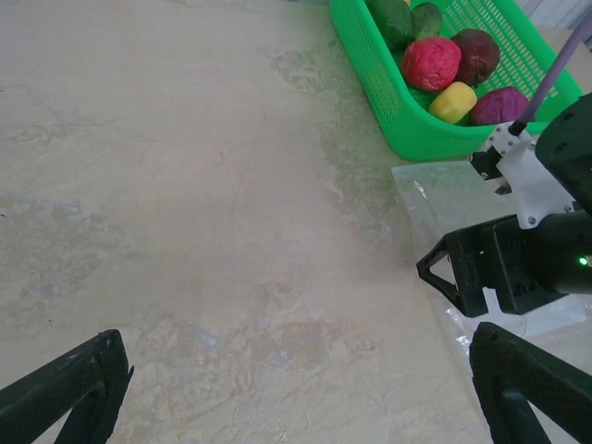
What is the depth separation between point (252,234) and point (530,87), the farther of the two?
about 0.122 m
